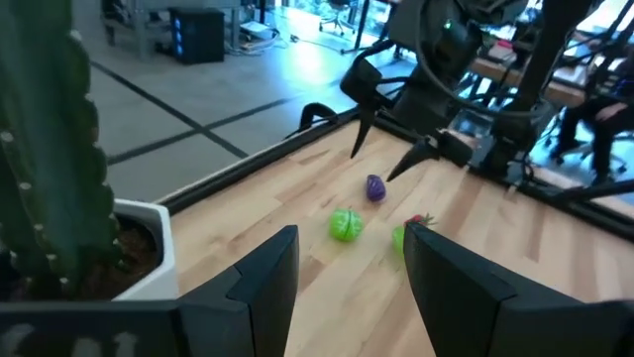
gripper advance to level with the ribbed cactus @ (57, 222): 3.2 in
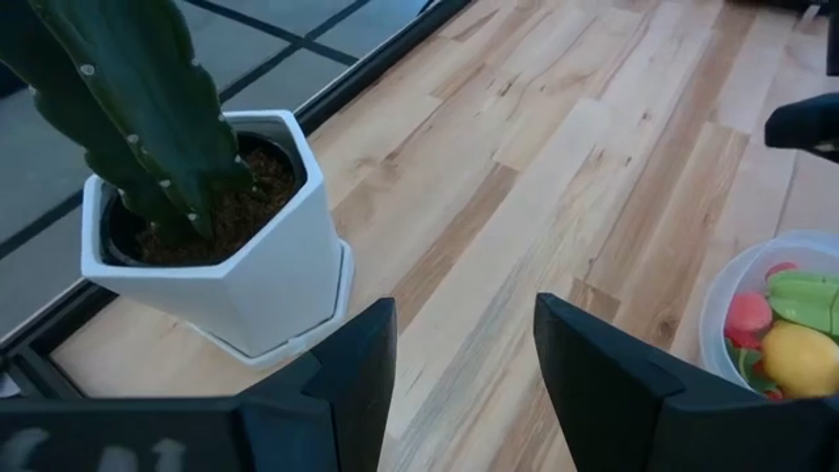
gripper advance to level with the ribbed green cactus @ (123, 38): 3.1 in
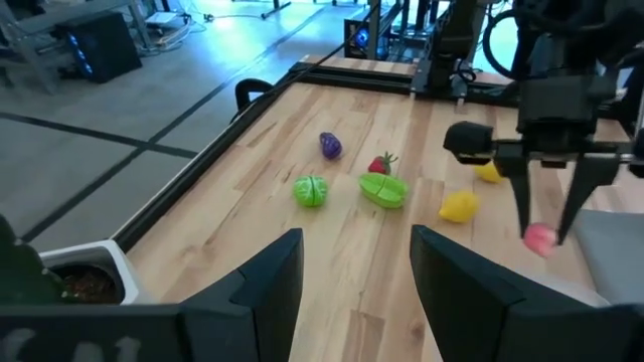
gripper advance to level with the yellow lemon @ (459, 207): 12.3 in
